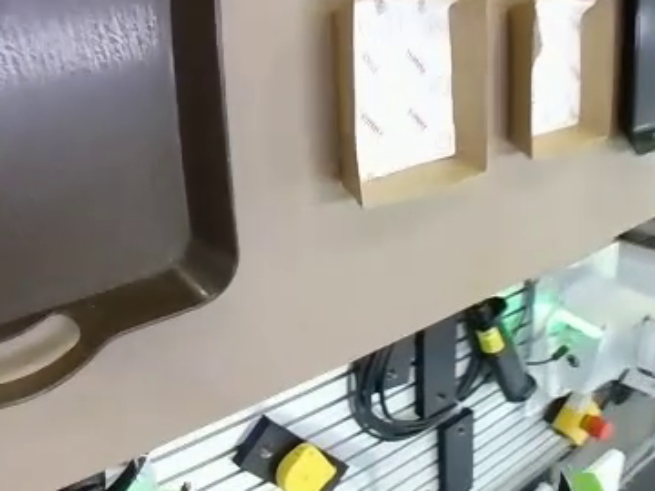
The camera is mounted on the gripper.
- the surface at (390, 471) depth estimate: 0.832m.
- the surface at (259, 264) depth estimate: 0.436m.
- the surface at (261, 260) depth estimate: 0.436m.
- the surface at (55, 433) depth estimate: 0.371m.
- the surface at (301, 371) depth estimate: 0.485m.
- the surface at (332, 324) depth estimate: 0.491m.
